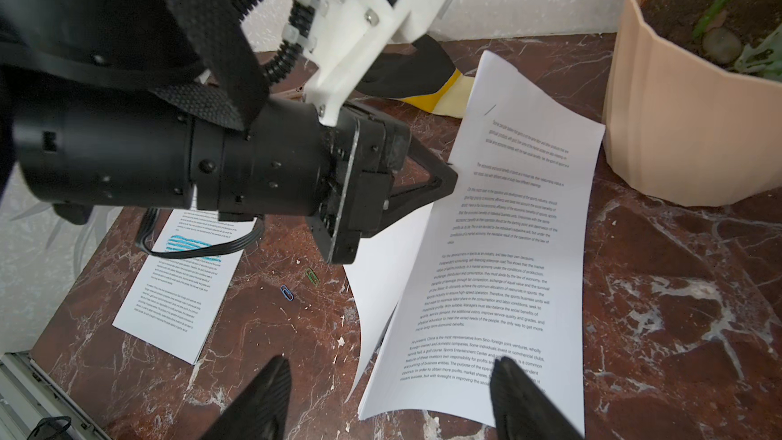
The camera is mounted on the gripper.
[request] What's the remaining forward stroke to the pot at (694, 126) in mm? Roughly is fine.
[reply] 159 millimetres
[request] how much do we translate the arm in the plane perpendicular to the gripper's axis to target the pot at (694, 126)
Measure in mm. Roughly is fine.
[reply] right by 223 millimetres / up by 32 millimetres
